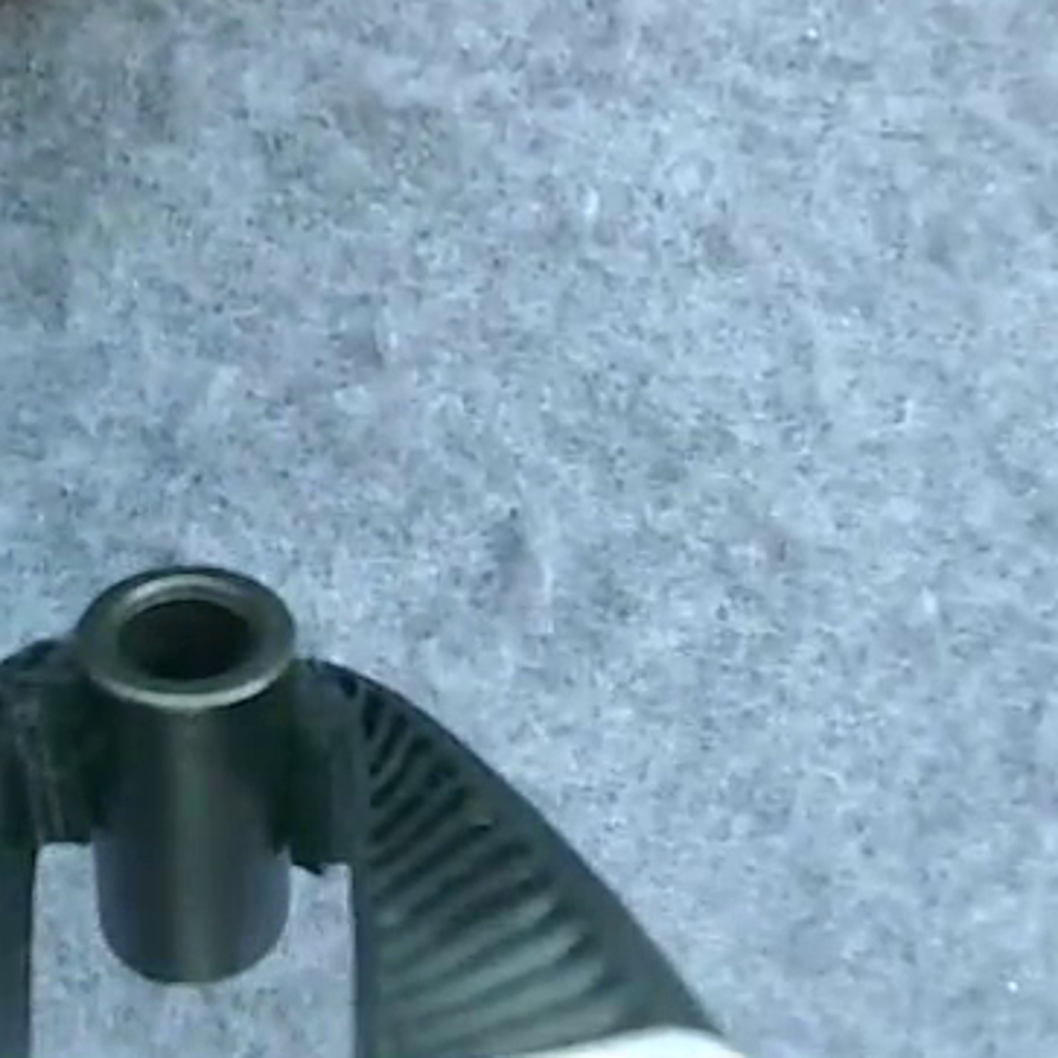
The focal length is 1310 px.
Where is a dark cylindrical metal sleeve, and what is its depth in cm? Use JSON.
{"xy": [185, 651], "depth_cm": 11.7}
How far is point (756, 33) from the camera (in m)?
0.164
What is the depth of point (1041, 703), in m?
0.159
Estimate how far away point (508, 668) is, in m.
0.161
